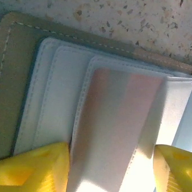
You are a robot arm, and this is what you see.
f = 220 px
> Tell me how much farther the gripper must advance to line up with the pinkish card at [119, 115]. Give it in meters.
Approximately 0.020 m.
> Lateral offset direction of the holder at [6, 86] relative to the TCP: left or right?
Confirmed: left.
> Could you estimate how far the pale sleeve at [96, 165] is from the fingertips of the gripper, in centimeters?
I estimate 2.0 cm.
